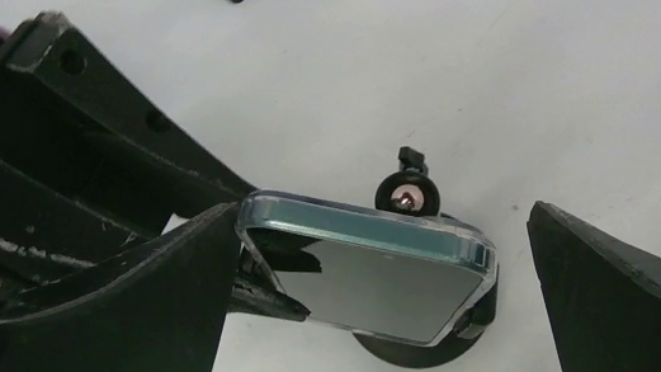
Along the gripper's forward direction, how far do the fingertips have left to the black clamp-type phone stand at (406, 192)? Roughly is fine. Write numbers in words.
Four centimetres.
